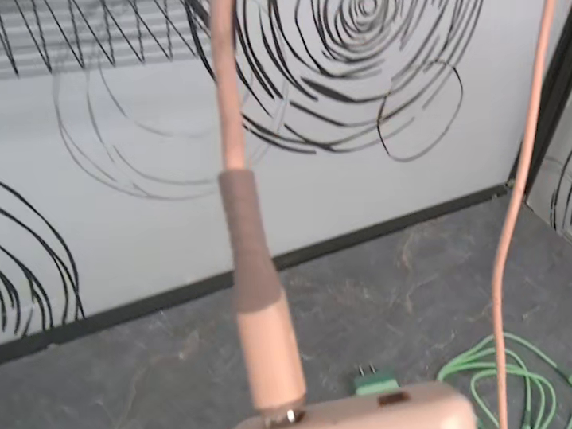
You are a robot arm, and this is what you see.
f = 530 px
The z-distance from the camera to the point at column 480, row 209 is 72cm.
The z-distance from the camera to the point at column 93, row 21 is 47cm.
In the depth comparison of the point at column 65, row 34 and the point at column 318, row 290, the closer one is the point at column 65, row 34.
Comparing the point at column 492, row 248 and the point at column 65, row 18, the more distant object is the point at column 492, row 248.
